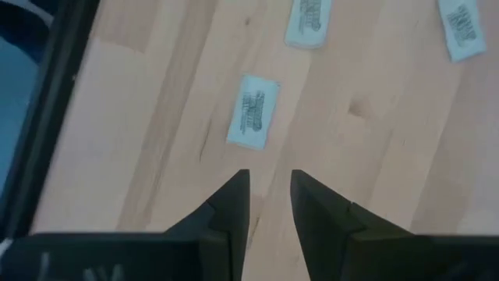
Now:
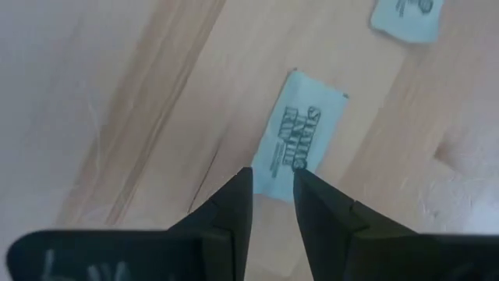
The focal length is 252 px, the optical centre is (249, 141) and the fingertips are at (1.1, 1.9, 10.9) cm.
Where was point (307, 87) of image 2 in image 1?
[254, 82]
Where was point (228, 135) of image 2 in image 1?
[214, 114]
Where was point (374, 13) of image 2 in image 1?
[286, 34]
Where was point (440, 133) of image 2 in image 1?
[347, 97]
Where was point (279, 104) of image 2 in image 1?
[240, 93]
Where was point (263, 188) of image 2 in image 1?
[237, 140]
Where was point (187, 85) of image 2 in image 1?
[190, 93]
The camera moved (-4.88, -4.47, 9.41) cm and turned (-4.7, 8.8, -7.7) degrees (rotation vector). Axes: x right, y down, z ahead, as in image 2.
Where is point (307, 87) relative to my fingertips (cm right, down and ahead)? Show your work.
In image 1: (254, 82)
Lens distortion: small
Corrected for the turn = (254, 82) rotated by (4.7, -8.8, 7.7) degrees = (224, 58)
Disparity in x = 224 - 307 = -83 px
Pixels from centre = 224 - 249 = -25 px
Depth = (focal length * move right - pixels from centre * move ahead) / disparity = (252 * (-4.88) - (-25) * 9.41) / (-83) = (-1229.76 - (-235.25)) / (-83) = -994.51 / (-83) = 12.0 cm
Right of the camera = (x - centre x) * depth / focal length = (307 - 249) * 12.0 / 252 = 2.8 cm
Down from the camera = (y - centre y) * depth / focal length = (87 - 141) * 12.0 / 252 = -2.6 cm
Offset = (right, down, depth) - fingertips = (2.8, -2.6, 12.0) - (1.1, 1.9, 10.9) = (1.7, -4.5, 1.1) cm
Would closing now pinch that exact spot? no
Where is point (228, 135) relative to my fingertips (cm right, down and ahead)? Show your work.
In image 1: (214, 114)
Lens distortion: small
Corrected for the turn = (214, 114) rotated by (4.7, -8.8, 7.7) degrees = (178, 84)
Disparity in y = 84 - 135 = -51 px
Pixels from centre = 84 - 141 = -57 px
Depth = (focal length * move down - pixels from centre * move ahead) / disparity = (252 * (-4.47) - (-57) * 9.41) / (-51) = (-1126.44 - (-536.37)) / (-51) = -590.07 / (-51) = 11.6 cm
Right of the camera = (x - centre x) * depth / focal length = (228 - 249) * 11.6 / 252 = -1.0 cm
Down from the camera = (y - centre y) * depth / focal length = (135 - 141) * 11.6 / 252 = -0.3 cm
Offset = (right, down, depth) - fingertips = (-1.0, -0.3, 11.6) - (1.1, 1.9, 10.9) = (-2.1, -2.2, 0.7) cm
Would closing now pinch that exact spot? maybe
